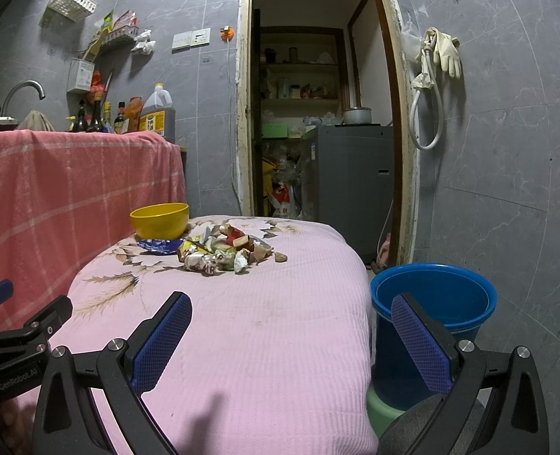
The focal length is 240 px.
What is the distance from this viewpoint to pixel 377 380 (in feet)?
1.39

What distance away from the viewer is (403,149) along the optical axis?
3.002 ft

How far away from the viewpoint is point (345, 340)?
20.1cm

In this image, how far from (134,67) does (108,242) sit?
873 mm

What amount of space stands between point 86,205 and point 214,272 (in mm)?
290

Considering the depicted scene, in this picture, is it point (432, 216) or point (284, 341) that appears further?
point (432, 216)

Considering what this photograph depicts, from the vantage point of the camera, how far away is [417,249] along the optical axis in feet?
3.21

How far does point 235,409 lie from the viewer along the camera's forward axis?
0.406 feet

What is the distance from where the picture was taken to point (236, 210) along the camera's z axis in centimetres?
92.6

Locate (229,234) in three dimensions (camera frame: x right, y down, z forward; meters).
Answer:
(-0.087, 0.012, 0.404)

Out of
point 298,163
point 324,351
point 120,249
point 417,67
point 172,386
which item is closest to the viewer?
point 172,386

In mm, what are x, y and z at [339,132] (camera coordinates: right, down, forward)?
(321, -512, 1195)

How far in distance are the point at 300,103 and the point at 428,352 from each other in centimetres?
227.7

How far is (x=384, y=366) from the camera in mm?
395

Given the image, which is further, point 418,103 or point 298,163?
point 298,163

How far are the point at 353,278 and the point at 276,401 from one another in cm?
18.7

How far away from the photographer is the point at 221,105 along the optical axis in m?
0.82

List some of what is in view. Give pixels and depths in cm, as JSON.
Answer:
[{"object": "pink-covered counter", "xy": [253, 354], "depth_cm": 17.7}, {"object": "blue bucket", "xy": [435, 304], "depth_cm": 46.8}]
